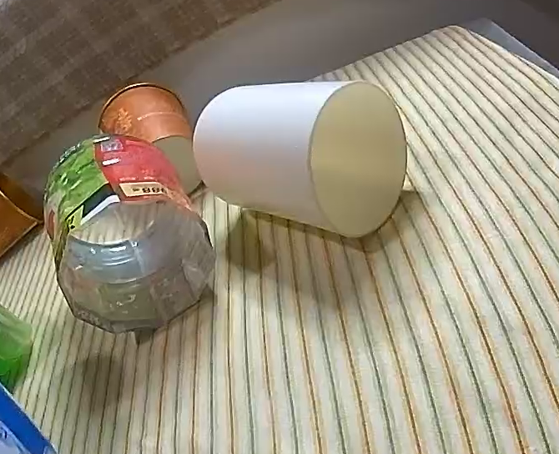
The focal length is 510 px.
Prompt: Estimate the true distance between the white cup near column 296, row 157 and the spot at column 79, row 264. I need it in centimeters. It may not be in the frame, in which case answer "N/A".
Response: 11.2 cm.

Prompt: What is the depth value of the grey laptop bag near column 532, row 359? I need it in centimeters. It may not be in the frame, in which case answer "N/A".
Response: N/A

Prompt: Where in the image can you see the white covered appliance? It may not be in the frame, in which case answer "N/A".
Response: N/A

Prompt: What's the z-distance of the table near column 461, row 387 from the camera? I need it in centimeters. It may not be in the frame, in which case answer "N/A".
Response: 18.0 cm.

